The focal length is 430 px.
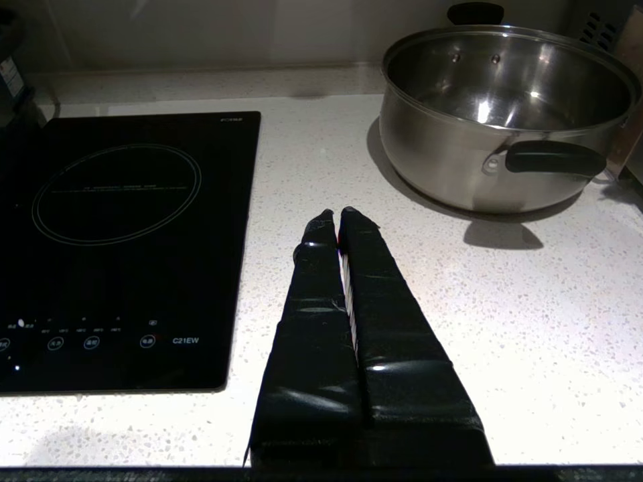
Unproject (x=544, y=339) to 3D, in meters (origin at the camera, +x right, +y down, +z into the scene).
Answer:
(0.180, 0.080, 0.353)

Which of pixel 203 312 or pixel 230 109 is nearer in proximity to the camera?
pixel 203 312

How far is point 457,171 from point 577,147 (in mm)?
105

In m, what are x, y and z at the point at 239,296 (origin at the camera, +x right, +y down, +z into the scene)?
(-0.073, 0.050, 0.382)

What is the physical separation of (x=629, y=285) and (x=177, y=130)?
54.3 centimetres

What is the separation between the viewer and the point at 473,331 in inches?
14.08

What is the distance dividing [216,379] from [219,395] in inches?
0.49

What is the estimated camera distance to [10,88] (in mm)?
496

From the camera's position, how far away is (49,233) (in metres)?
0.433

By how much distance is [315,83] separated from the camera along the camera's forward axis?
25.54 inches

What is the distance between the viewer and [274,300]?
378 mm

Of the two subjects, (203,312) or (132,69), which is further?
(132,69)

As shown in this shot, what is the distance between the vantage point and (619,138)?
0.490 metres

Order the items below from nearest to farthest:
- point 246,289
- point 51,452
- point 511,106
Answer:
point 51,452 → point 246,289 → point 511,106

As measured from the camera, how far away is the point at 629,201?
478 mm

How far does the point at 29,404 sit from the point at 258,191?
291mm

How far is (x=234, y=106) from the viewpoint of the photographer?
63.2 centimetres

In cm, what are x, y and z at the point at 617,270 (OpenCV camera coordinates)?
(27.5, 2.7, 40.7)

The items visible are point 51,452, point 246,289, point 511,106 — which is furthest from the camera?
point 511,106

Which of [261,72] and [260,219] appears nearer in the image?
[260,219]

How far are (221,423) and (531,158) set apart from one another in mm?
300

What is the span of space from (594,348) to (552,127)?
268mm

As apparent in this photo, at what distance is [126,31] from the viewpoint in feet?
1.968
